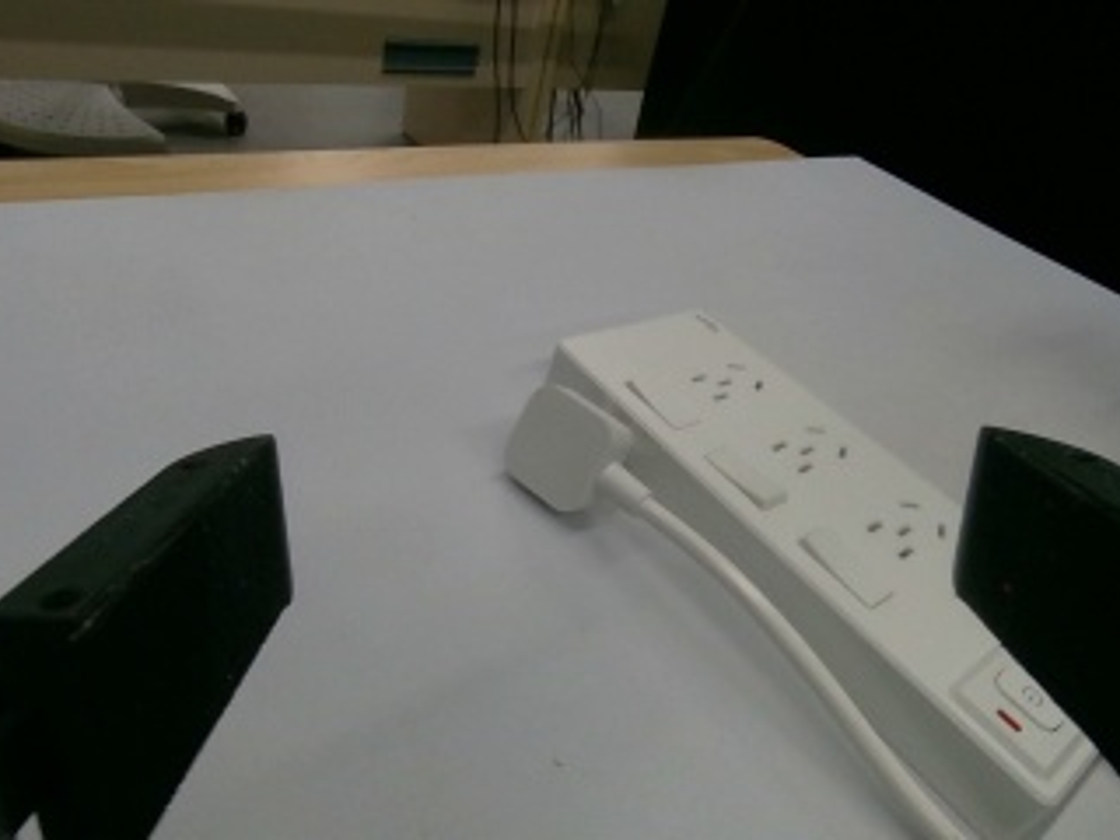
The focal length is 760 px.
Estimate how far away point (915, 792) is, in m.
0.195
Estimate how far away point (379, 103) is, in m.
2.172
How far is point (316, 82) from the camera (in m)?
1.350
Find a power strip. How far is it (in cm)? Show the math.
Position in the image: (834, 526)
Opposite edges: (642, 326), (1072, 787)
Span in pixels = sqrt((1072 - 642)**2 + (787 - 326)**2) = 630 px
Physical span ~ 20.7 cm
Distance = focal length * physical span / span in pixels = 760 * 20.7 / 630 = 25.0 cm
